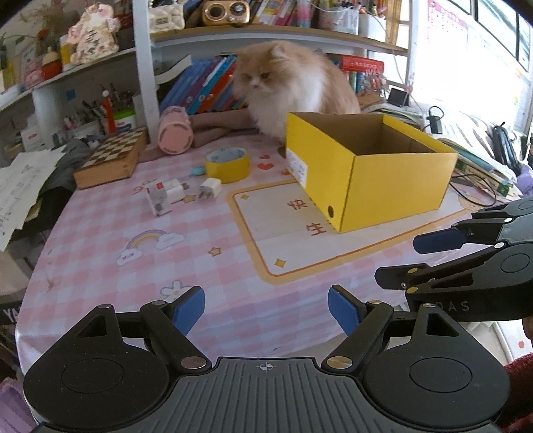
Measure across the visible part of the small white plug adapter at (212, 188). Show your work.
Physical size ≈ 3.9 cm
Endpoints: (199, 188), (222, 188)
Size in pixels = 222 - 199 = 23 px
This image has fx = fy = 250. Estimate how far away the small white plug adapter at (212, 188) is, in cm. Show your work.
Distance from the camera = focal length × physical size / size in pixels = 250 × 3.9 / 23 = 42.4 cm
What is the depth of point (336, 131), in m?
0.46
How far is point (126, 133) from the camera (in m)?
0.61
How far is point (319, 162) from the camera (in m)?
0.35
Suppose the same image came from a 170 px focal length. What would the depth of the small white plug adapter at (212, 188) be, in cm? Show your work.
Distance from the camera = focal length × physical size / size in pixels = 170 × 3.9 / 23 = 28.8 cm
